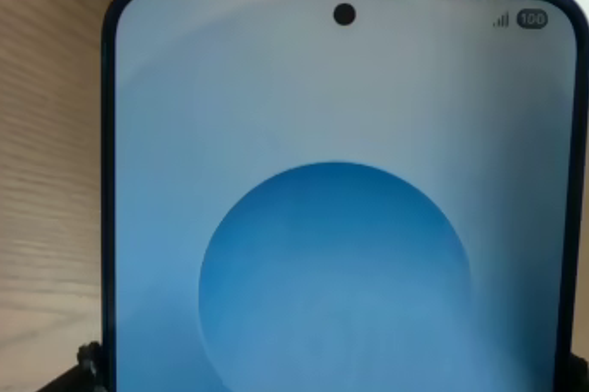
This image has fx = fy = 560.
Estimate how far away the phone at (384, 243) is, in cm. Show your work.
Real size ≈ 7.7 cm
Endpoints: (103, 243), (577, 243)
Size in pixels = 577 - 103 = 474 px
Distance from the camera = focal length × real size / size in pixels = 560 × 7.7 / 474 = 9.1 cm
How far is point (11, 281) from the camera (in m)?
0.277
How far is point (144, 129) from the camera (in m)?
0.087
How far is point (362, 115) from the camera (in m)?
0.088
